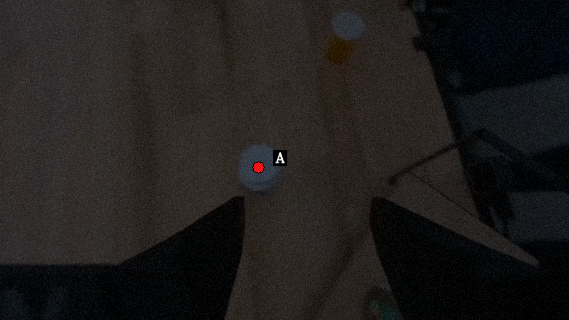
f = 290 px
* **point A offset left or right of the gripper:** 41 millimetres left
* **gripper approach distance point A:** 196 millimetres
